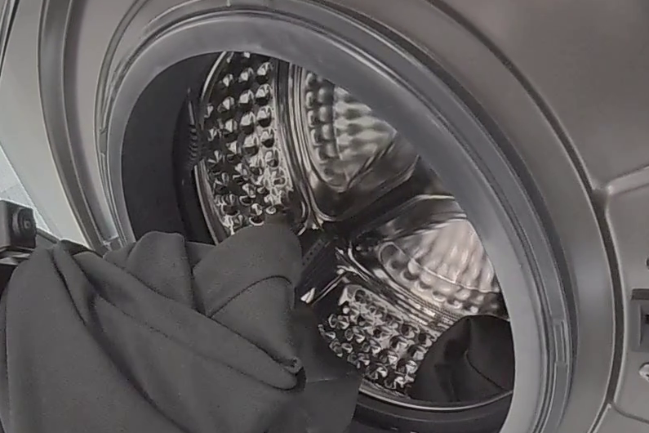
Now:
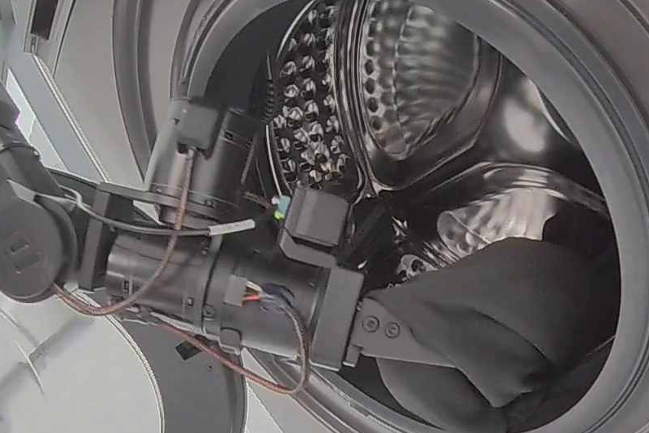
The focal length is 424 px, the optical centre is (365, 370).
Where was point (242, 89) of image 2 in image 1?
[164, 134]
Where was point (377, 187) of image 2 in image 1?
[320, 218]
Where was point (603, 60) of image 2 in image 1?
[473, 115]
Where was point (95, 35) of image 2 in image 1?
[25, 80]
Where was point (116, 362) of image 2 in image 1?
hidden
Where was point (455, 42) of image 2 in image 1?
hidden
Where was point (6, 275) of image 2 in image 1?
moved
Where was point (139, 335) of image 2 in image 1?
hidden
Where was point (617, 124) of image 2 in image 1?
[492, 181]
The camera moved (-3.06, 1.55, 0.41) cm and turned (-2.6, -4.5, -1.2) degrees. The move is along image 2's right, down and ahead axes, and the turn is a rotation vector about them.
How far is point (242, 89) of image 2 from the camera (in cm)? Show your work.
Match in image 1: (164, 134)
Lens distortion: too large to triangulate
Depth ~ 24.1 cm
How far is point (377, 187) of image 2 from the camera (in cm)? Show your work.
Match in image 1: (320, 218)
Lens distortion: too large to triangulate
Depth ~ 56.8 cm
